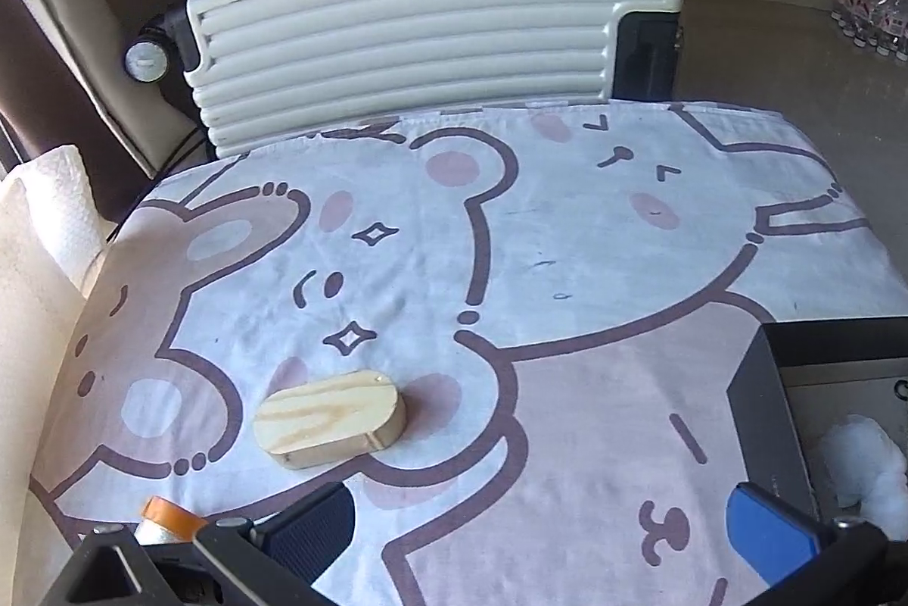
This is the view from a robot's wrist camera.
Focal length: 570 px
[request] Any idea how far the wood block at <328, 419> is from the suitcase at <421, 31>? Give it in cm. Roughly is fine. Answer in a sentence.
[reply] The straight-line distance between the wood block at <328, 419> and the suitcase at <421, 31> is 36 centimetres.
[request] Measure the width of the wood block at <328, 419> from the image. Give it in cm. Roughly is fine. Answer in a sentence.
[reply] To fit around the wood block at <328, 419>, the fingers should spread 5 centimetres.
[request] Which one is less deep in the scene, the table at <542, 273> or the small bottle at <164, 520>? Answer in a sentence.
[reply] Measured from the camera, the closer of the table at <542, 273> and the small bottle at <164, 520> is the small bottle.
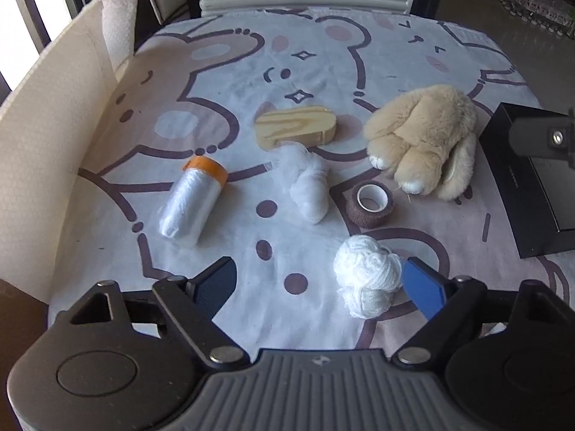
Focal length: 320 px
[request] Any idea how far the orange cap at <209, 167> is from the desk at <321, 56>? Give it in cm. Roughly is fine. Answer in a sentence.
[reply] The straight-line distance between the orange cap at <209, 167> and the desk at <321, 56> is 27 centimetres.
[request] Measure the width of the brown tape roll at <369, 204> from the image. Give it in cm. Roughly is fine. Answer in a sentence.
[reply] To fit around the brown tape roll at <369, 204>, the fingers should spread 4 centimetres.
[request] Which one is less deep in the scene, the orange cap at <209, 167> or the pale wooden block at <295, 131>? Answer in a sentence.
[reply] Measured from the camera, the closer of the orange cap at <209, 167> and the pale wooden block at <295, 131> is the orange cap.
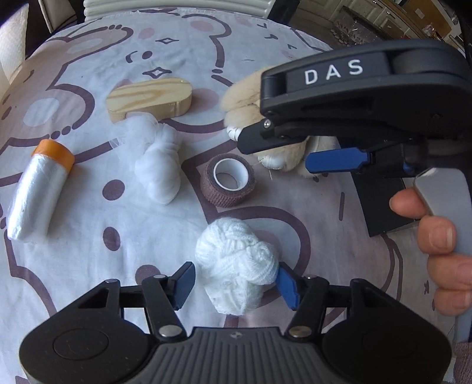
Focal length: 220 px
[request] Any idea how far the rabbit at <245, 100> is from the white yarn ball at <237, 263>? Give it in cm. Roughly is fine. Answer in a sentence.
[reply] The straight-line distance between the rabbit at <245, 100> and the white yarn ball at <237, 263> is 15 centimetres.
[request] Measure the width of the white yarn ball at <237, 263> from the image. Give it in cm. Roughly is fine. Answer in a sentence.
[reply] To fit around the white yarn ball at <237, 263>, the fingers should spread 6 centimetres.
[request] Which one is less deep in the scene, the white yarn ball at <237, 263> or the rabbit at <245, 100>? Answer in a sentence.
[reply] Measured from the camera, the closer of the white yarn ball at <237, 263> and the rabbit at <245, 100> is the white yarn ball.
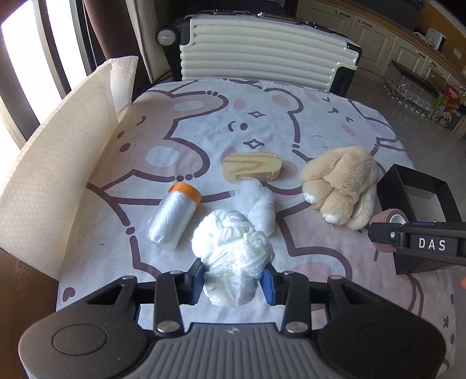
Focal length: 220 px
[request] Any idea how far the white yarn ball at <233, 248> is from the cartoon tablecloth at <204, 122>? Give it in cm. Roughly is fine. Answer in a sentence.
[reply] The straight-line distance between the white yarn ball at <233, 248> and the cartoon tablecloth at <204, 122> is 35 centimetres.
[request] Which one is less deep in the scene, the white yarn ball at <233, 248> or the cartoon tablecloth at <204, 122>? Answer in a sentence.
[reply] Measured from the camera, the closer of the white yarn ball at <233, 248> and the cartoon tablecloth at <204, 122> is the white yarn ball.
